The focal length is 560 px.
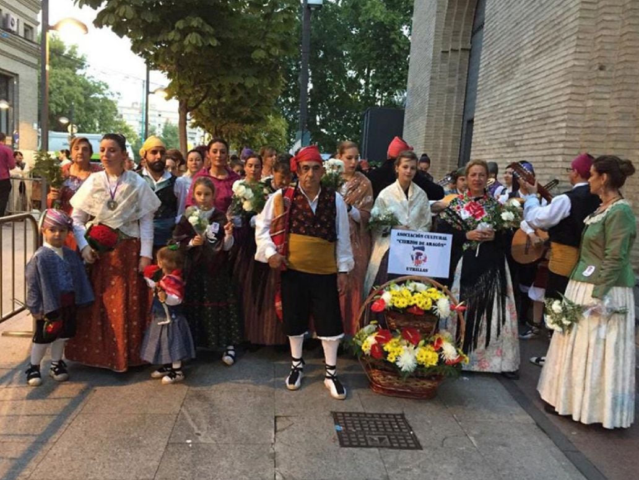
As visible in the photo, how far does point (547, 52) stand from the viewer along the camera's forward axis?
24.0 ft

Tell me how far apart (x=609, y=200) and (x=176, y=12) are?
715 cm

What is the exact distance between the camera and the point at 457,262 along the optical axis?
5.17m

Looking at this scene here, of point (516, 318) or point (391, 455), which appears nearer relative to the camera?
point (391, 455)

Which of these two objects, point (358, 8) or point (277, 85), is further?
point (358, 8)

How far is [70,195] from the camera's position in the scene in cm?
496

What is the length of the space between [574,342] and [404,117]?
1661 centimetres

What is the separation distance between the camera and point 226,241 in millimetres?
4878

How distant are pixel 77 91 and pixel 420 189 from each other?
61702 millimetres

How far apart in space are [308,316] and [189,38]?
17.7 feet

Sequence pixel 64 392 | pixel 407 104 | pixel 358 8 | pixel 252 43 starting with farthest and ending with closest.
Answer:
pixel 358 8
pixel 407 104
pixel 252 43
pixel 64 392

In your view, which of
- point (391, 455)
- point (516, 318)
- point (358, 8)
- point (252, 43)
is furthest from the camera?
point (358, 8)

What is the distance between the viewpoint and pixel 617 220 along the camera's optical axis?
3.89 metres

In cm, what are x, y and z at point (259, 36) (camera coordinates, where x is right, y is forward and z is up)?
(-103, 973, 352)

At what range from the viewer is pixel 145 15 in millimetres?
8249

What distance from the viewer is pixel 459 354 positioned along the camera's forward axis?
4457mm

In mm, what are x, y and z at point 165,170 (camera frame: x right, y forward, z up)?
(-1476, 5398, 671)

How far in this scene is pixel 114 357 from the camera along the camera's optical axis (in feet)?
15.2

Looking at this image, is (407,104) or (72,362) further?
(407,104)

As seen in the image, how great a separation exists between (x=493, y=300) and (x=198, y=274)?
2686 mm

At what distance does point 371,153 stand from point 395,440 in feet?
48.7

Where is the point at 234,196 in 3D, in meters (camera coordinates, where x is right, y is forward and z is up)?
(-0.75, 5.02, 0.39)

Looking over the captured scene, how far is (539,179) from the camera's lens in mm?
7231
